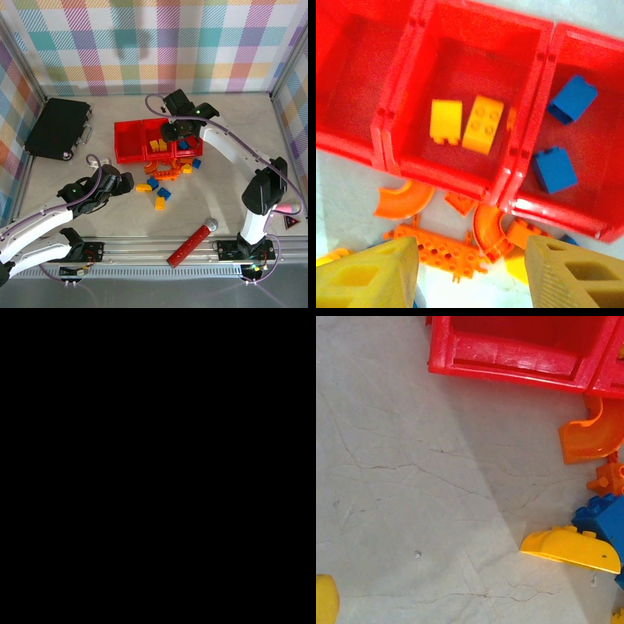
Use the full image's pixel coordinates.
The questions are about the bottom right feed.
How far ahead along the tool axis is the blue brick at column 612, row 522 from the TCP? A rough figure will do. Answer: About 4 inches along the axis.
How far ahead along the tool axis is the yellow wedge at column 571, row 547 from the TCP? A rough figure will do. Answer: About 4 inches along the axis.
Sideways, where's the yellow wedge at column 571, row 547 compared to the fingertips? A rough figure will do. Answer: It comes to 2 inches right.
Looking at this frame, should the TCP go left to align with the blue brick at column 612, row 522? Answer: nope
